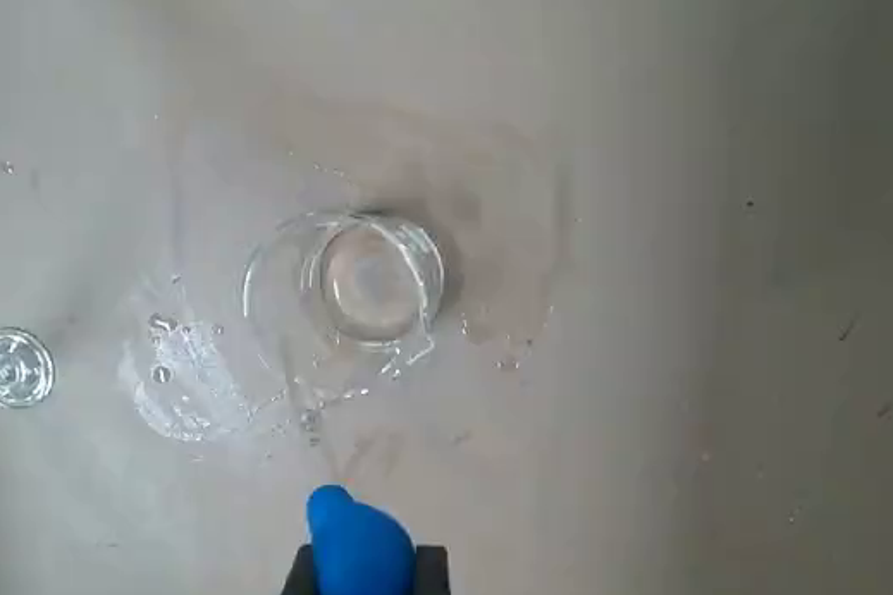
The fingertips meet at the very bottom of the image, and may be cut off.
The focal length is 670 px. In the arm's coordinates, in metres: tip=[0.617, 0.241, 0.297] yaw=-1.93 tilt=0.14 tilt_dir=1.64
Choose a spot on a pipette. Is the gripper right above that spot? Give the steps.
Pipette: at (360, 580)
Spot straight below the gripper: (375, 576)
Gap right in the picture: about 0.002 m
Gap up in the picture: about 0.012 m
Picture right, in the arm's axes = (cos(yaw), sin(yaw)) = (cos(-1.93), sin(-1.93)) = (-0.352, -0.936)
Picture up, in the arm's axes = (-sin(yaw), cos(yaw)) = (0.936, -0.352)
Move = gap right * picture right + gap up * picture up = 0.002 * (-0.352, -0.936) + 0.012 * (0.936, -0.352) = (0.011, -0.006) m
Goal = tip + move = (0.617, 0.241) + (0.011, -0.006) = (0.628, 0.235) m
Distance to move = sqrt(0.011^2 + (-0.006)^2) = 0.013 m
Lined up (within 0.02 m)? 0.013 < 0.02, so yes
